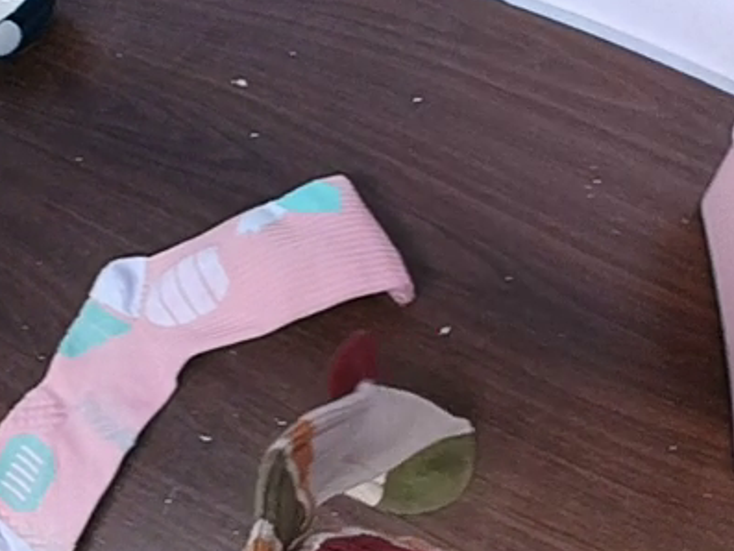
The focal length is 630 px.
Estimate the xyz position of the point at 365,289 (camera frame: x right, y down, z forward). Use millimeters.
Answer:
(-1, 8, 361)

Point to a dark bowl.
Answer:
[2, 2]

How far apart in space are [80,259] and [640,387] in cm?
38.7

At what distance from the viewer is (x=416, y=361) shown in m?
0.374

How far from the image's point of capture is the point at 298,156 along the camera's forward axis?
0.440 m

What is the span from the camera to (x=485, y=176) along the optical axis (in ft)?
1.393

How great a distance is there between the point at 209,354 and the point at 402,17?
31.2 centimetres

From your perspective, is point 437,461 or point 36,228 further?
point 36,228

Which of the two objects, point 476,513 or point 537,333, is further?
point 537,333

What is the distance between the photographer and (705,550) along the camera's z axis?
31.4 cm

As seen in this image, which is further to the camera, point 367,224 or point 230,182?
point 230,182

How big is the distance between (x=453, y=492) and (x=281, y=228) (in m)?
0.186

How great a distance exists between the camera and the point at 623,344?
371 mm

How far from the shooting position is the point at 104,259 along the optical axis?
41.6cm

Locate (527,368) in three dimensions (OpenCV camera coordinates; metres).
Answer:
(0.097, 0.056, 0.369)

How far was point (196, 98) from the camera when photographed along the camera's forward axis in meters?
0.469

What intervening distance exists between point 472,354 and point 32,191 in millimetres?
355

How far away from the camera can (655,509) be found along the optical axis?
328 mm
